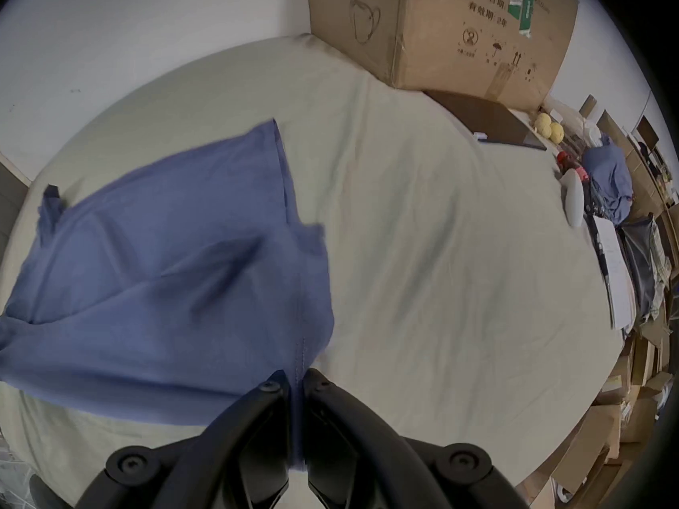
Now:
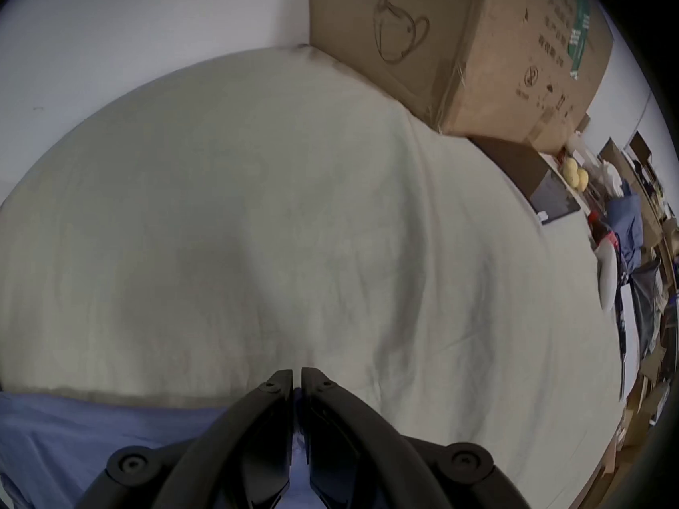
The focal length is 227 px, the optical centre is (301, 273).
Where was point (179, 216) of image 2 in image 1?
[216, 136]
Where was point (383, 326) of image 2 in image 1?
[326, 169]
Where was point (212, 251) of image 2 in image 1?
[235, 147]
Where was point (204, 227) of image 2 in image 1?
[231, 139]
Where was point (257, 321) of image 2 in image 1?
[257, 170]
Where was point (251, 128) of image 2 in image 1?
[260, 94]
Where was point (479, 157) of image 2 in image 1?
[425, 100]
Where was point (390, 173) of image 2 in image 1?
[343, 109]
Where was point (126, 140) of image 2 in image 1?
[172, 107]
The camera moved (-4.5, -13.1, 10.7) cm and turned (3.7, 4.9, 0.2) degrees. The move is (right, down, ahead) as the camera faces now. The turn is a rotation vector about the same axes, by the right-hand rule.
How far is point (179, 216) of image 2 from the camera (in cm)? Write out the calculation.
In image 1: (216, 136)
Lens distortion: too large to triangulate
Estimated depth ≈ 16.7 cm
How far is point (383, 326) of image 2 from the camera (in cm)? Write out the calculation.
In image 1: (326, 169)
Lens distortion: too large to triangulate
Estimated depth ≈ 13.2 cm
